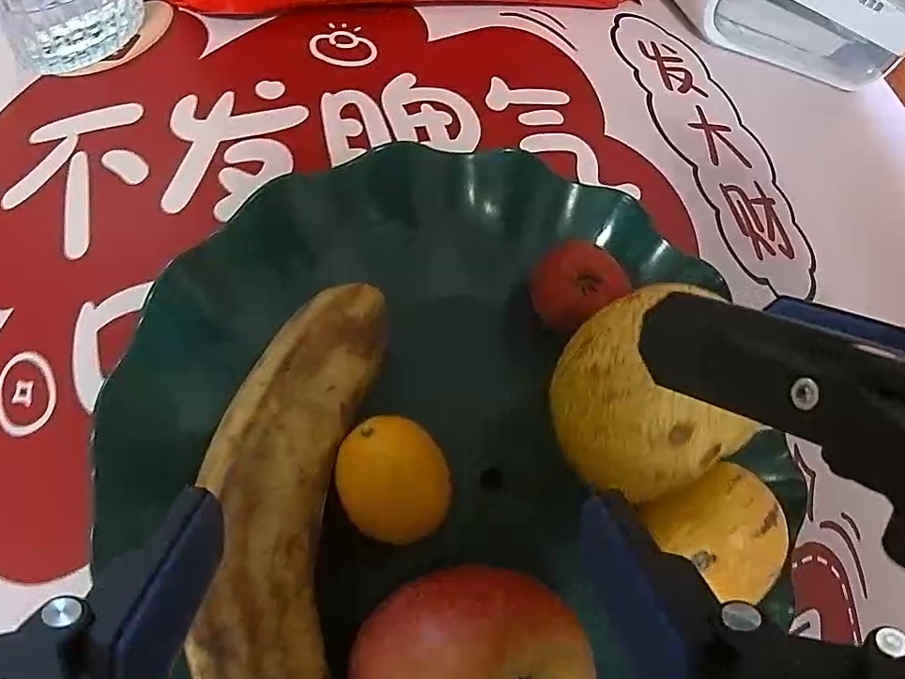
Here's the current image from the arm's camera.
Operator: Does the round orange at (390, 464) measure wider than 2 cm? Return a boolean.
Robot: True
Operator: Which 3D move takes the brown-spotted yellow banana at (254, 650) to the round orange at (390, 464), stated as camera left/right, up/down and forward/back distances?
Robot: Right 3.2 cm, up 4.1 cm, forward 2.5 cm
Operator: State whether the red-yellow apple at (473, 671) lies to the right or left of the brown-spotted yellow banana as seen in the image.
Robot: Right
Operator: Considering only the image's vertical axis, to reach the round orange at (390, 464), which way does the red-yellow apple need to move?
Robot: Up
